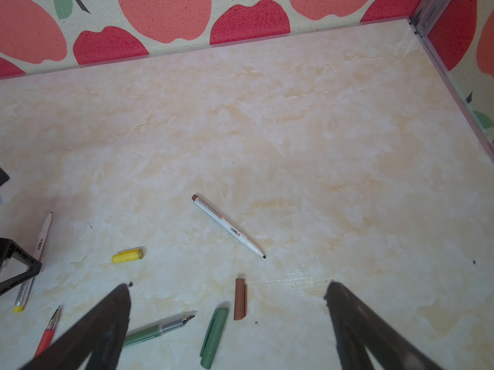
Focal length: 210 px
how much further does the gripper need to advance to be level with the yellow cap at (133,255)
Measure in m. Just the number.
0.150
Relative to where the hand is now, is the white pen at (197,199) left or right?
left
Measure how far the red pen at (51,325) is from the gripper's fingertips. Measure in m. Just the number.
0.319
What horizontal-and-vertical displacement aligns the gripper with the dark green cap at (220,315) (m)? Just the number. Count right and up as positive.
(-0.008, -0.162)
What side-to-side motion aligns the claw with the yellow cap at (133,255) (m)? Just the number. Count right as positive.
-0.129
Find the distance between the dark green cap at (220,315) and the camera. Measure in m. Just the number.
0.246
